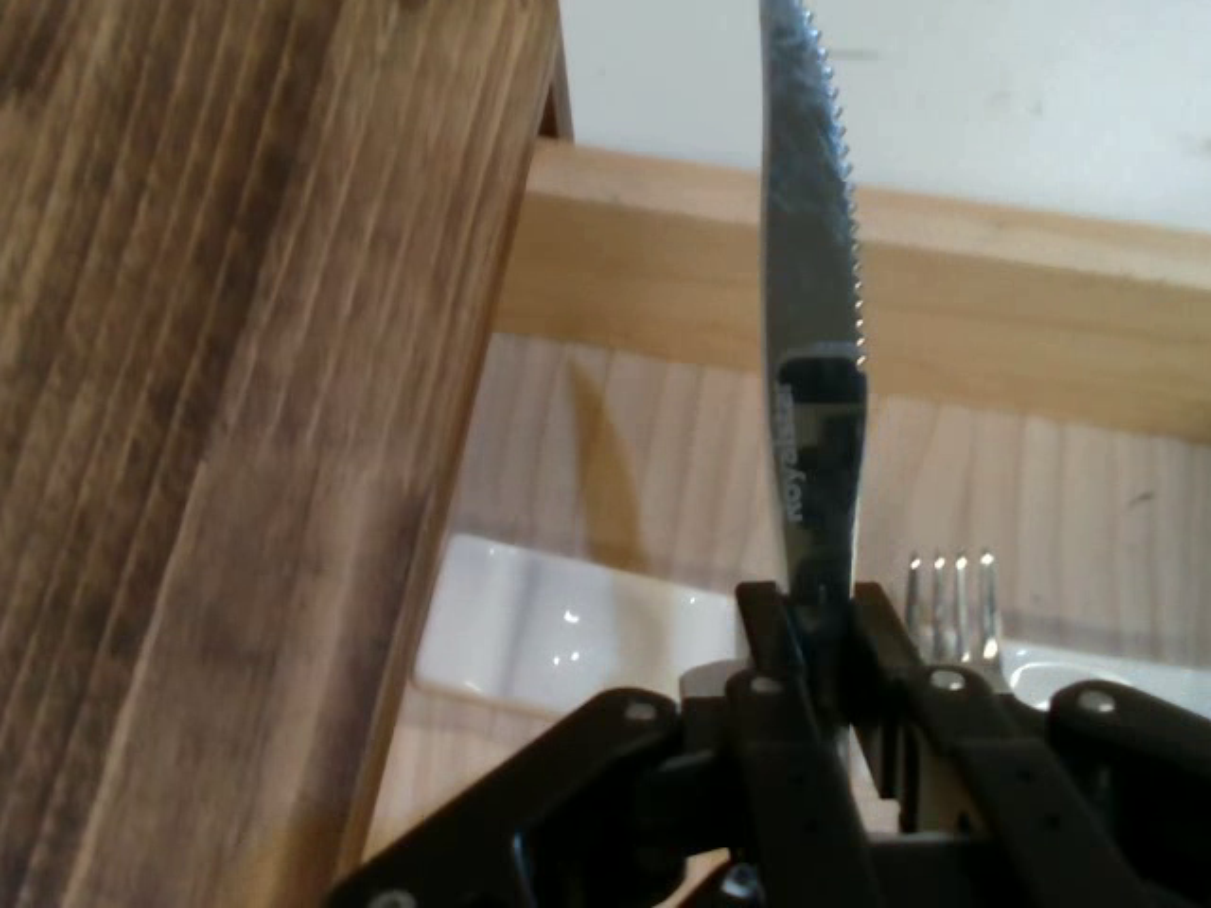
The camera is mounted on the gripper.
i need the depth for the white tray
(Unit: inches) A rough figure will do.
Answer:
12 inches
